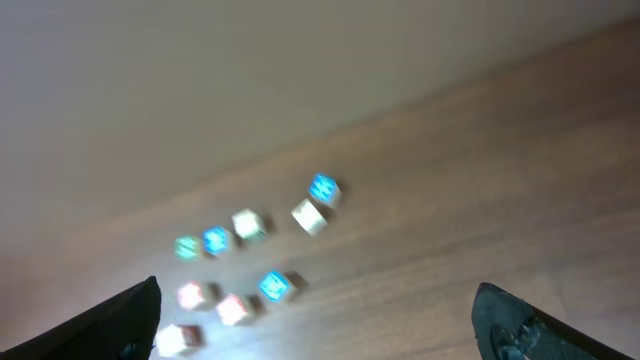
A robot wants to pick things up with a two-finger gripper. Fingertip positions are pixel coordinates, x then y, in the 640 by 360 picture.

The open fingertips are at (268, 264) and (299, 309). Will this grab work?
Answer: Yes

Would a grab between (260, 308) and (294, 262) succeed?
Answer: Yes

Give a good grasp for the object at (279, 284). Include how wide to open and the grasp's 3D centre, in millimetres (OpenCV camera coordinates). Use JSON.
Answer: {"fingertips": [[267, 265], [301, 307]], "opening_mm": 79, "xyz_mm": [-46, 147, 446]}

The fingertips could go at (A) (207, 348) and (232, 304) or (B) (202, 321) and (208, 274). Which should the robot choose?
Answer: B

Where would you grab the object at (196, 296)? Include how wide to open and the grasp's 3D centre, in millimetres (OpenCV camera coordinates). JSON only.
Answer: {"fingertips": [[194, 318], [205, 277]], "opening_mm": 57, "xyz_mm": [-172, 174, 475]}

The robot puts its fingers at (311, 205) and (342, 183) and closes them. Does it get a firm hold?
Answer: No

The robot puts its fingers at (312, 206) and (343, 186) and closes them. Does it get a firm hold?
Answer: No

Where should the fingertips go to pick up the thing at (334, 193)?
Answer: [[307, 188], [347, 199]]

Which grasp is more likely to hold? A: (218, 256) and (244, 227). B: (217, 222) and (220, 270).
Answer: B

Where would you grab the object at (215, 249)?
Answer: [[210, 255], [233, 228]]

